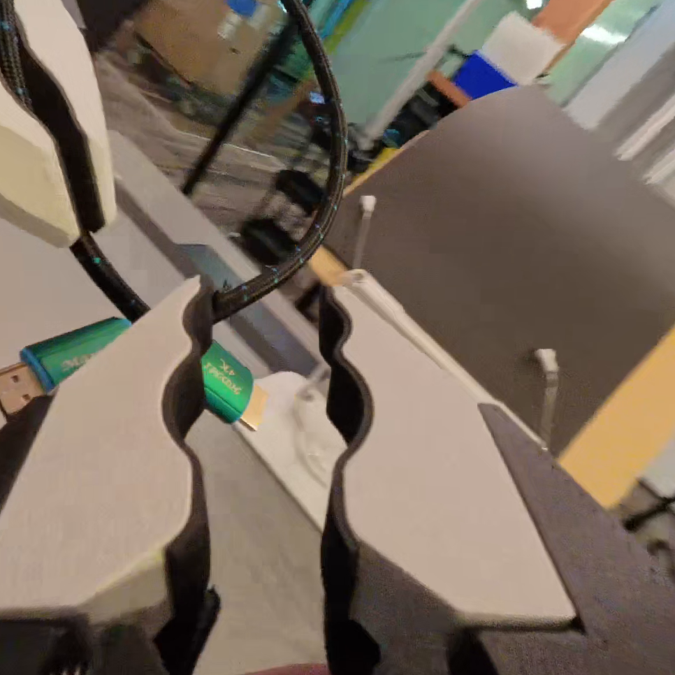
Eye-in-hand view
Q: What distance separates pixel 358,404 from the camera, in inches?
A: 3.8 inches
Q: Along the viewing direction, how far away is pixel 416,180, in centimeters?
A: 54.6 centimeters
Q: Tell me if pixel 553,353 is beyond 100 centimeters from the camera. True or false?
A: False
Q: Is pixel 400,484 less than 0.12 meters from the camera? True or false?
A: True
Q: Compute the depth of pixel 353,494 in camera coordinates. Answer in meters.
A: 0.078 meters
